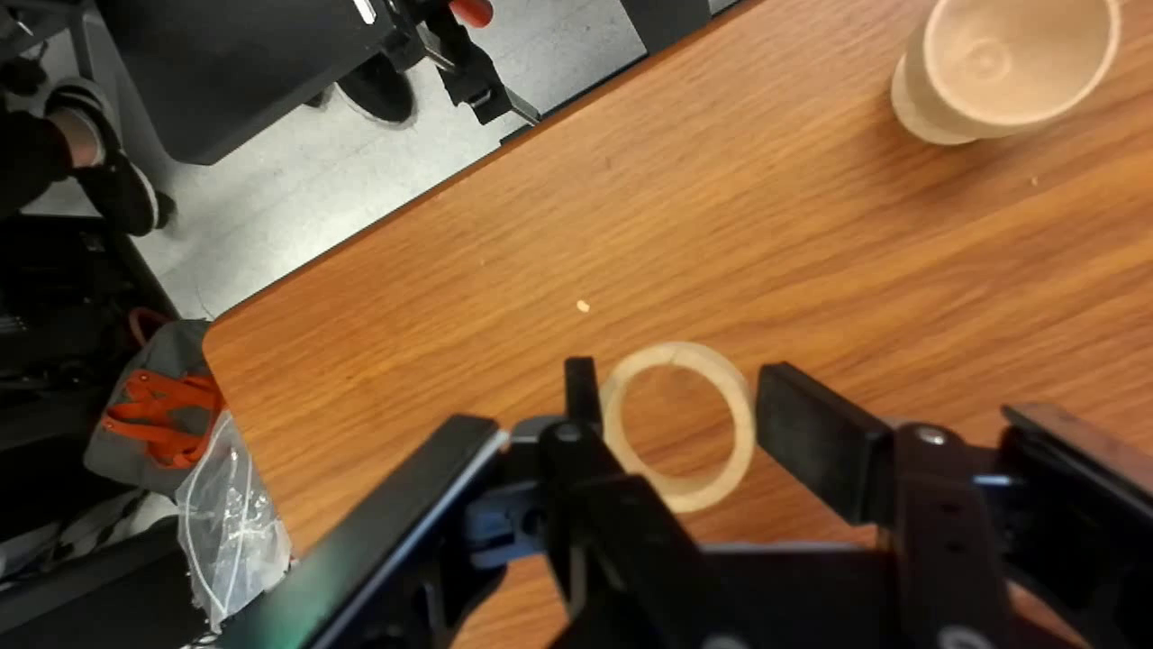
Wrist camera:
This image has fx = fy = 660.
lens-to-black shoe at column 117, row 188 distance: 104.9 cm
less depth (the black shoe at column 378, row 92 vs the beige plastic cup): the beige plastic cup
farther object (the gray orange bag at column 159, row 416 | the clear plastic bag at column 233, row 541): the gray orange bag
